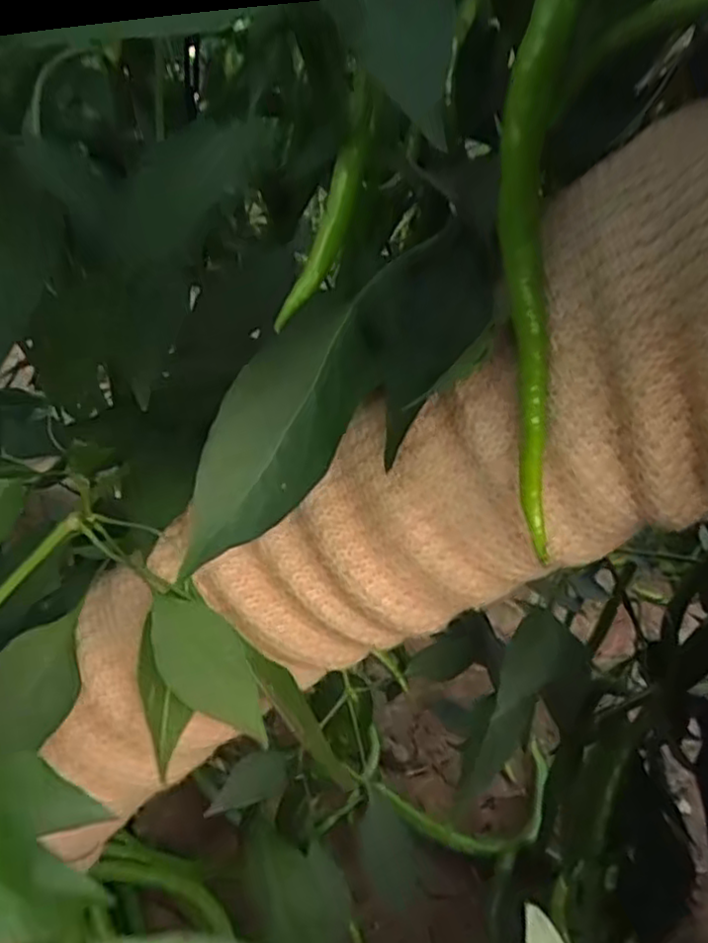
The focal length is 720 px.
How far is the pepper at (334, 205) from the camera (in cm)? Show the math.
Edge pixels: (362, 73), (277, 333)
Real size ≈ 6.8 cm
Size in pixels = √((362 − 277)² + (333 − 73)²) = 274 px
Depth = focal length × real size / size in pixels = 720 × 6.8 / 274 = 17.9 cm
